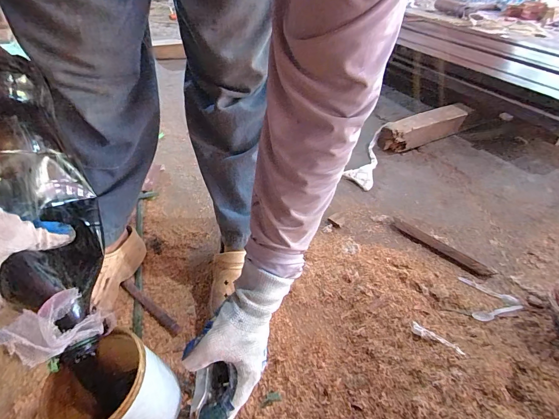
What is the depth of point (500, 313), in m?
0.670
